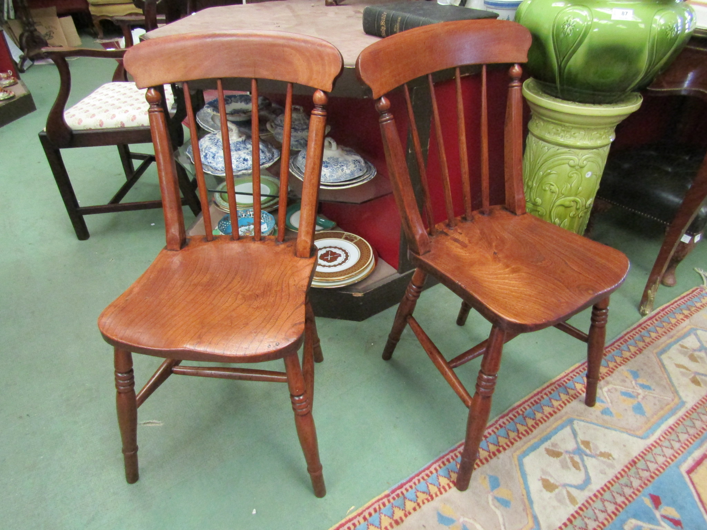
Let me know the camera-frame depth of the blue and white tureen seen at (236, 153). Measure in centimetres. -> 155.4 cm.
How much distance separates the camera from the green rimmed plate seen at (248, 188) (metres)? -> 1.812 m.
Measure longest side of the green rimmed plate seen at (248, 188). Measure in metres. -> 0.222 m.
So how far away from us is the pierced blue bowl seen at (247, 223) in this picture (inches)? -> 67.1 in.
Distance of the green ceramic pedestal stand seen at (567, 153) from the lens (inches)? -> 56.4 in.
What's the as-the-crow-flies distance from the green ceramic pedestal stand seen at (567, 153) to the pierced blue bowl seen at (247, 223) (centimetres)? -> 97.0 cm.
